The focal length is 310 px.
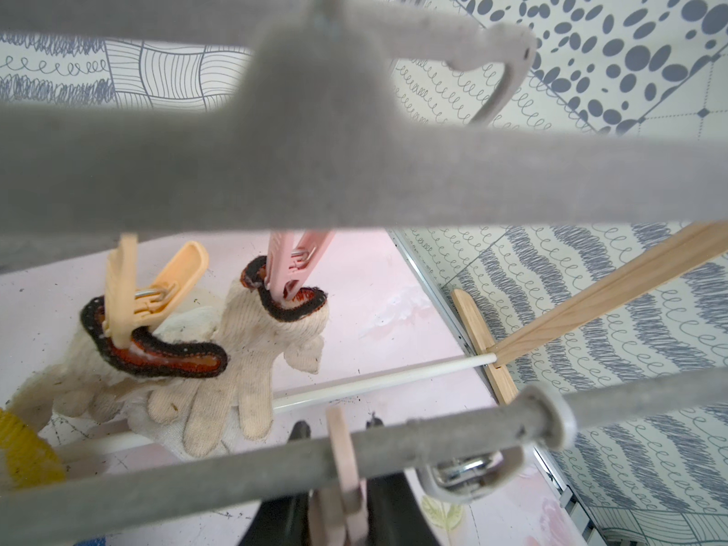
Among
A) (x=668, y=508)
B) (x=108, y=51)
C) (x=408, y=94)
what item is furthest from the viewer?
(x=408, y=94)

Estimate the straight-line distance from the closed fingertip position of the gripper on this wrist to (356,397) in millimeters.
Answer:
279

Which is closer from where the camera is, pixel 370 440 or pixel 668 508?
pixel 370 440

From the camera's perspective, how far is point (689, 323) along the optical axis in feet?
1.118

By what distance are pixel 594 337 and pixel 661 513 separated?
0.209m

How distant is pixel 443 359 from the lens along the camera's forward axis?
0.442m

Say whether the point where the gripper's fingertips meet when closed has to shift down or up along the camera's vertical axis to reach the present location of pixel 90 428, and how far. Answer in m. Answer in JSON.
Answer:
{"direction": "down", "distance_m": 0.076}

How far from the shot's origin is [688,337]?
13.58 inches

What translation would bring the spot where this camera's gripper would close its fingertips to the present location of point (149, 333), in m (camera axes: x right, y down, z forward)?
(-0.086, -0.023, 0.032)

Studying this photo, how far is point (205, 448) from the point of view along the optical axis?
0.251m

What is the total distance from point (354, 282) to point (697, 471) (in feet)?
1.391

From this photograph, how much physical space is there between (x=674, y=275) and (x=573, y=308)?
0.090m

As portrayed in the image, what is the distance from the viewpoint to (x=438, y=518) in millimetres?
336

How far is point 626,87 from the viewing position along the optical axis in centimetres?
32.6

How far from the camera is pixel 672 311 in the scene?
0.348 meters

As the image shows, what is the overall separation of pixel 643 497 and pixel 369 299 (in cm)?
40.7

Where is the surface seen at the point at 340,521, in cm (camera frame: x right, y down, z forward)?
(-0.5, 4.6, 6.1)

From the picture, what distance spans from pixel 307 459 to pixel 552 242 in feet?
1.442

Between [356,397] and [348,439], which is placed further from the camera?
[356,397]

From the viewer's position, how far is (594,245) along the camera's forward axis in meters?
0.383

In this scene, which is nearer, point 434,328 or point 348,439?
point 348,439

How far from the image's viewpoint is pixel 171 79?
1.198 feet

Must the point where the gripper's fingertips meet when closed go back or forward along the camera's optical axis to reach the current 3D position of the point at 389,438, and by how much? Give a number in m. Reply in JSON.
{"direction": "back", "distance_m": 0.029}

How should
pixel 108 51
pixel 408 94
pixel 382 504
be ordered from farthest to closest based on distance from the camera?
pixel 408 94 → pixel 108 51 → pixel 382 504

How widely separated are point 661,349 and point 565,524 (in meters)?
0.222

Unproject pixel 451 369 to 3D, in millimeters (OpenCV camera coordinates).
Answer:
(116, 122, 432)

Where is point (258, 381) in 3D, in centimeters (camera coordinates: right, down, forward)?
(-9.7, 9.2, 27.3)
